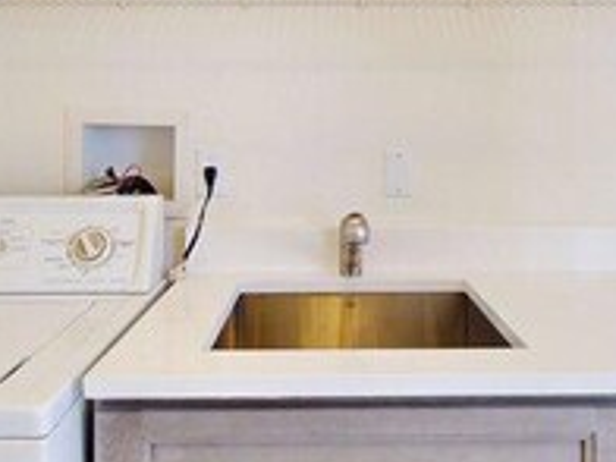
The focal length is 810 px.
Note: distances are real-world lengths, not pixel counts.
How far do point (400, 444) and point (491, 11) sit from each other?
0.98 m

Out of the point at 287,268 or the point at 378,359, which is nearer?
the point at 378,359

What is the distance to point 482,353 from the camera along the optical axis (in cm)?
112

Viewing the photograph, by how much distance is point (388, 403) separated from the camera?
1060 millimetres

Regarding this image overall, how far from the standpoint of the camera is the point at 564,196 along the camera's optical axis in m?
1.71

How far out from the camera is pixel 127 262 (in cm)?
154

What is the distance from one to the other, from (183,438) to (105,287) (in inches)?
20.7

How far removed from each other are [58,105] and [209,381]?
90 centimetres

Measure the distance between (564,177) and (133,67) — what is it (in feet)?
3.09

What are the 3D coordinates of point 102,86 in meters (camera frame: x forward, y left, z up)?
(1.68, 0.43, 0.31)

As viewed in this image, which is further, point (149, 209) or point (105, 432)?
point (149, 209)

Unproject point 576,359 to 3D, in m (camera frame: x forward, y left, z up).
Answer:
(1.08, -0.35, -0.16)

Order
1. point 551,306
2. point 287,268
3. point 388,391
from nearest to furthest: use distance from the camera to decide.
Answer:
point 388,391 < point 551,306 < point 287,268

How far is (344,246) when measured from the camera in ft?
5.42

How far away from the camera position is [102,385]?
40.8 inches

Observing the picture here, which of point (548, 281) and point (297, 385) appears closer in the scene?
point (297, 385)

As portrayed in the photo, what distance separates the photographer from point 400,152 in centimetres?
170

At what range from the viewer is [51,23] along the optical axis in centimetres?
167

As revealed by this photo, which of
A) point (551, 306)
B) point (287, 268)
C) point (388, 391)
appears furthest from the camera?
point (287, 268)

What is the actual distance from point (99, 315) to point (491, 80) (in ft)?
3.01

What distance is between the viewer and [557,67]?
1.67m

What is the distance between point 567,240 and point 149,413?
99 cm

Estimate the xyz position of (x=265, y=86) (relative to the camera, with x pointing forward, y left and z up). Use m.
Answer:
(1.68, 0.09, 0.31)
